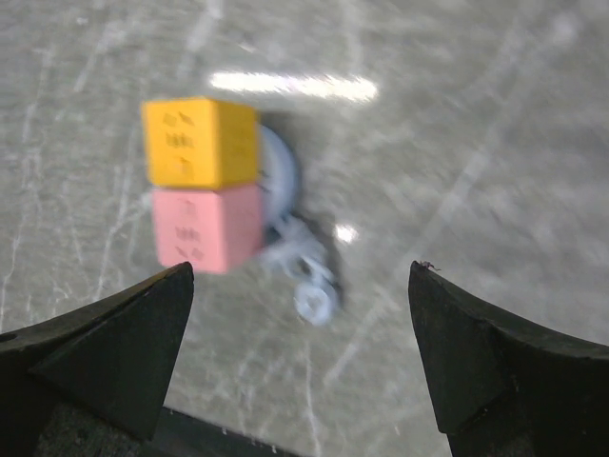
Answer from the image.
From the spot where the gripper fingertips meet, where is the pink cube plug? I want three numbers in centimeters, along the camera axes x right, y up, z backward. (-6.5, 1.7, -11.1)
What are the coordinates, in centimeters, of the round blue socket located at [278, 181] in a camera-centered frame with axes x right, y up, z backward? (-2.8, 3.8, -31.4)
